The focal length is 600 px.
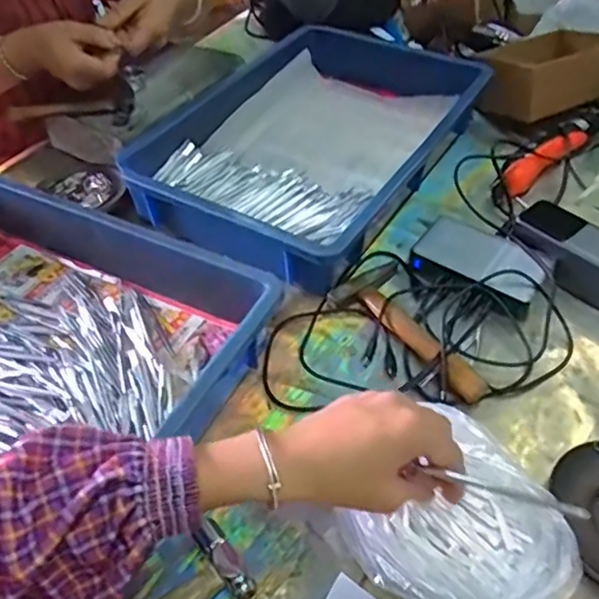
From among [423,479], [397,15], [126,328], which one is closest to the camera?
[423,479]

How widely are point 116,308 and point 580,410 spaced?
43.6 centimetres

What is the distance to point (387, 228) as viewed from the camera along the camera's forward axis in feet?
2.227

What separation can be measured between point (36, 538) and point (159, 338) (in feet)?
0.937

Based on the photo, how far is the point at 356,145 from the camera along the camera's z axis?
80.1 centimetres

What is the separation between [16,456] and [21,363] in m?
0.247

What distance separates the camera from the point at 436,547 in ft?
1.319

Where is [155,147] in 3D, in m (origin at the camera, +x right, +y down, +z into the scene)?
(-0.165, -0.174, 0.683)

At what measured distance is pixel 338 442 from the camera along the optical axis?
1.140 feet

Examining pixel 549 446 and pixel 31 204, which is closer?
pixel 549 446

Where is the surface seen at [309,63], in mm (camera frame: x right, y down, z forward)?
(14, -348, 883)

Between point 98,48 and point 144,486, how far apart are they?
58.7 centimetres

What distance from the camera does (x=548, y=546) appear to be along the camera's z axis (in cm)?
38.7

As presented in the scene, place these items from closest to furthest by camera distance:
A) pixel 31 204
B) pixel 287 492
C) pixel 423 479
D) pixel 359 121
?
pixel 287 492 → pixel 423 479 → pixel 31 204 → pixel 359 121

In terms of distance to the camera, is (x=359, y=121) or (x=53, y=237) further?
(x=359, y=121)

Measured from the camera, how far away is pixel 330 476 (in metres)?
0.340

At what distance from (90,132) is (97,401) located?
1.370 feet

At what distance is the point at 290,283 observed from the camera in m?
0.611

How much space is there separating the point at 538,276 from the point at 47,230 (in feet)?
1.691

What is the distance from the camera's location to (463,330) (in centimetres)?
57.3

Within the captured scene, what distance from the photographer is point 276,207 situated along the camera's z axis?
638 millimetres

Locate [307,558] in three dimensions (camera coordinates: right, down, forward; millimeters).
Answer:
(6, 187, 432)

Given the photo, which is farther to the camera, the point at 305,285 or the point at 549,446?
the point at 305,285
